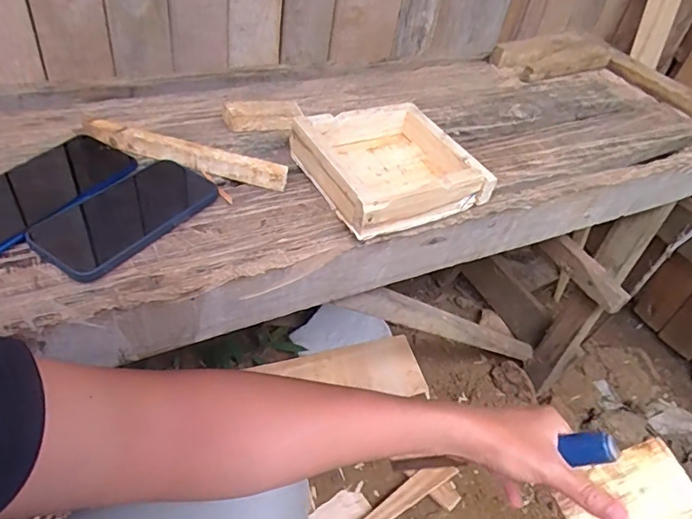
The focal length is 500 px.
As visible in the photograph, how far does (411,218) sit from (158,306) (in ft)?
0.760

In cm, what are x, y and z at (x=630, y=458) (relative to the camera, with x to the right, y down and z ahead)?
(22.9, 16.0, 41.5)

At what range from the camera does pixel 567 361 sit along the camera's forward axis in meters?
1.030

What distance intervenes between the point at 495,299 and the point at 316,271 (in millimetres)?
816

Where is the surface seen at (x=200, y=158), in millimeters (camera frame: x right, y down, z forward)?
(-139, -96, 466)

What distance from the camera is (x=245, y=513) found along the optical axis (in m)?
0.373

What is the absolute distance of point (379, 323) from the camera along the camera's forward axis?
108.4cm

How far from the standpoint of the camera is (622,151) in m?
0.635

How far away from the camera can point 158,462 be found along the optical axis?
32.0 cm

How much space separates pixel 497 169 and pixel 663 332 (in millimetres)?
943

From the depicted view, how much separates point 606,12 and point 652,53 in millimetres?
121

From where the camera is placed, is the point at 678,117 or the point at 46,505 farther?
the point at 678,117

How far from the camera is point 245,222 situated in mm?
440

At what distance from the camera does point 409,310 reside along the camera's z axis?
646mm

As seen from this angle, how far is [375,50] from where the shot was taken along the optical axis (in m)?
0.810

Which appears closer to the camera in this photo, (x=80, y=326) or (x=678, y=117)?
(x=80, y=326)

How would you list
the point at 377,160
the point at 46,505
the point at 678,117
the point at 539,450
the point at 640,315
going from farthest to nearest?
the point at 640,315 > the point at 678,117 > the point at 377,160 > the point at 539,450 > the point at 46,505

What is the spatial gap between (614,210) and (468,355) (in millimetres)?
559

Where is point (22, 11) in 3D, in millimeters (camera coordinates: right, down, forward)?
(-405, -311, 600)

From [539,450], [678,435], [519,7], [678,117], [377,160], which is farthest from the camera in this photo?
[678,435]

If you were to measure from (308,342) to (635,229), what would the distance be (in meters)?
0.647

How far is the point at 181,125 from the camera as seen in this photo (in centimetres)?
53.9
